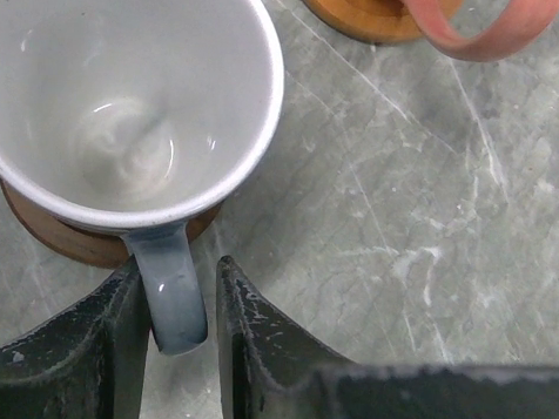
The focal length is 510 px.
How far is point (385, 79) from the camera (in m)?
0.223
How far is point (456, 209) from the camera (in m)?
0.218
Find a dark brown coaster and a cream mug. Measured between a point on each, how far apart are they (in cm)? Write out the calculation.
Dark brown coaster: at (95, 249), depth ≈ 18.5 cm
Cream mug: at (119, 61), depth ≈ 15.1 cm
Difference in the image plane ≈ 6.2 cm
Depth difference = 18.5 - 15.1 = 3.4 cm
Total distance = √(difference in the image plane² + depth difference²) = √(6.2² + 3.4²) = 7.1 cm
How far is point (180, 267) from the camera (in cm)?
12.4
